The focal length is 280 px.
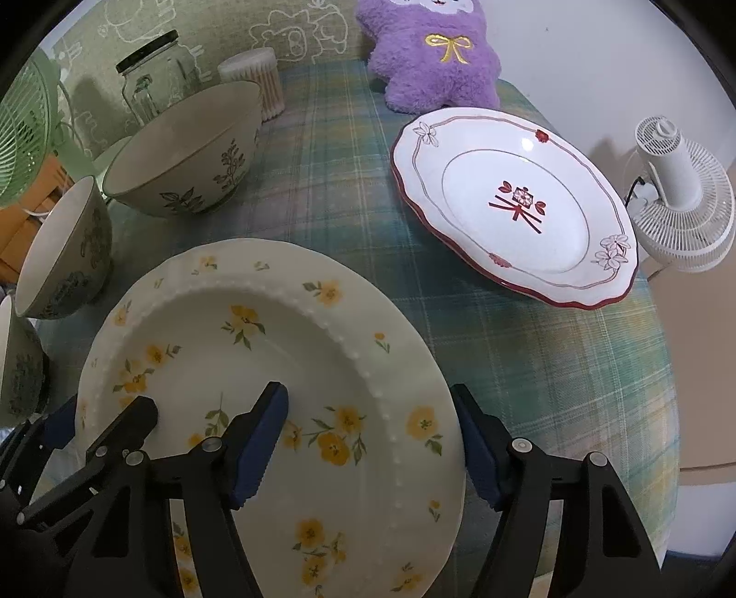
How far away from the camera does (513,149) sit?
17.6cm

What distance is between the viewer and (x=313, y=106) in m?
0.229

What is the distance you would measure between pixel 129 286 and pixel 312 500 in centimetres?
19.5

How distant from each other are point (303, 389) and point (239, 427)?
0.130 feet

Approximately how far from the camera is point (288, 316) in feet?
0.373

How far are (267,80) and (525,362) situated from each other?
0.308 m

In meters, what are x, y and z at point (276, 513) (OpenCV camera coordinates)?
(-0.041, 0.090, 0.101)

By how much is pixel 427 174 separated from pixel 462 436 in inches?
5.56

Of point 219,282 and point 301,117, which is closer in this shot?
point 219,282

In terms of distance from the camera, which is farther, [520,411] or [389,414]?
[520,411]

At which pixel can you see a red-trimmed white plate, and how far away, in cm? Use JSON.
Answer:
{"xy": [515, 203], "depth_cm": 16.3}

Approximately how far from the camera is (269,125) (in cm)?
22.0

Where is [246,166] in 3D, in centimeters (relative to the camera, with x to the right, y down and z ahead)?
(-7.8, -9.7, 15.6)

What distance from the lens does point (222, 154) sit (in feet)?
0.403

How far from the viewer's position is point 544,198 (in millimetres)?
164

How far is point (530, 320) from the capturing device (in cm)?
13.8

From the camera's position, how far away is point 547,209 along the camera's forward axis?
0.161 m

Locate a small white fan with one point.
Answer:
(676, 198)

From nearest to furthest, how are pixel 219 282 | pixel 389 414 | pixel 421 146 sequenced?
pixel 389 414, pixel 219 282, pixel 421 146
